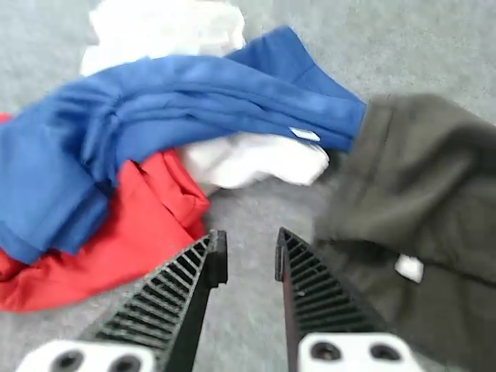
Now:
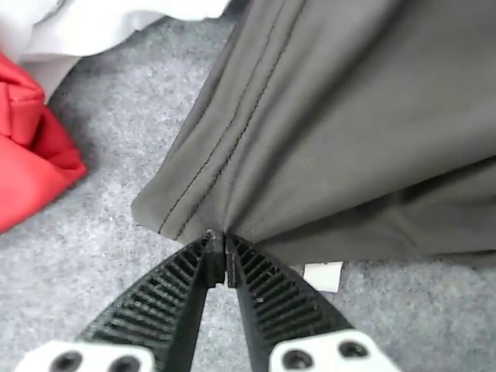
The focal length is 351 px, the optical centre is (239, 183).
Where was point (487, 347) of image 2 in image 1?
out of view
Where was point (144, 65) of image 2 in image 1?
[253, 198]
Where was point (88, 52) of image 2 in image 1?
[228, 185]
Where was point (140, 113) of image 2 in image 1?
[247, 224]
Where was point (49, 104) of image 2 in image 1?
hidden
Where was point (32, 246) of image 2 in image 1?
hidden
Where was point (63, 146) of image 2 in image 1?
[200, 234]
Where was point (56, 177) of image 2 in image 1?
hidden
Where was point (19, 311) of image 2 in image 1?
hidden
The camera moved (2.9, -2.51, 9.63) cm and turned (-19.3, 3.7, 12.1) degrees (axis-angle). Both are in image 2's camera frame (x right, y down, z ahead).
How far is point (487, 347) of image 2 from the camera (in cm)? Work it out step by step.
In image 1: out of view, so can't triangulate
Depth by eye ≈ 14.2 cm
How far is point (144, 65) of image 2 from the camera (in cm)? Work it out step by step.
In image 1: (253, 198)
Lens distortion: small
Corrected for the turn = (253, 198) rotated by (19.3, -3.7, -12.1) degrees = (220, 77)
Parallax in x = 220 − 144 = 76 px
Pixels from centre = 220 − 239 = -19 px
Depth = (focal length × move right − pixels from centre × move ahead) / parallax = (351 × 2.9 − (-19) × 9.63) / 76 = (1017.9 − (-182.97)) / 76 = 1200.87 / 76 = 15.8 cm
